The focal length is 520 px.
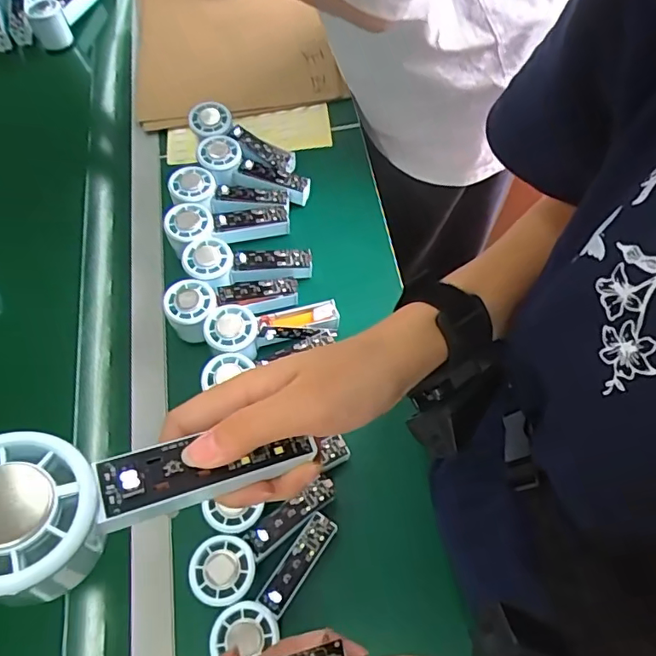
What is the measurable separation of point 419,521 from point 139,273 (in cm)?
45.8

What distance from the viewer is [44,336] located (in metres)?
1.277

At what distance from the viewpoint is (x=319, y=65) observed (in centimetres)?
82.1

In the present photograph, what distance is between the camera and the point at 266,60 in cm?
92.0

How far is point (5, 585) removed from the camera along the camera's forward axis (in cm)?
17.8

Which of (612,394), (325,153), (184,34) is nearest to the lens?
(612,394)

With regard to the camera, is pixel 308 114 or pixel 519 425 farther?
pixel 308 114

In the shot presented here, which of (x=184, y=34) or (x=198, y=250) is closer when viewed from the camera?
(x=198, y=250)

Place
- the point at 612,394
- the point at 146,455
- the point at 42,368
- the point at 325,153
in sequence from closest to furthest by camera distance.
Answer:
the point at 612,394
the point at 146,455
the point at 325,153
the point at 42,368

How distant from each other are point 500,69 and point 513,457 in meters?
0.468

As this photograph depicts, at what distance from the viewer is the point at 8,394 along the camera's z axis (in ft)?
4.164

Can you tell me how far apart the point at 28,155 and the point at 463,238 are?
80.7 centimetres

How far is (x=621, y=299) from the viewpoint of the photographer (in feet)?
0.647

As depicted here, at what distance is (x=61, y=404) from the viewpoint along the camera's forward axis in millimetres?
1355

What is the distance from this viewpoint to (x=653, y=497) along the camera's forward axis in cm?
18.6

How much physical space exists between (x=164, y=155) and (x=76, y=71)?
0.307 metres

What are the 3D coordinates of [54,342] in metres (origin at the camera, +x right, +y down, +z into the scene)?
(-0.676, 0.035, 1.294)

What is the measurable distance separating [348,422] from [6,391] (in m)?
1.294

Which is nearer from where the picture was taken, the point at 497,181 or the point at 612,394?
the point at 612,394

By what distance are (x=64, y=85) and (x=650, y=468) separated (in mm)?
1016

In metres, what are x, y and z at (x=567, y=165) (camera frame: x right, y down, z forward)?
(0.128, -0.087, 0.280)

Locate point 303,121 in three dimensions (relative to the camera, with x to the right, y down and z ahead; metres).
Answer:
(-0.034, -0.291, 0.739)

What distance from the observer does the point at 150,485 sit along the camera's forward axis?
8.66 inches
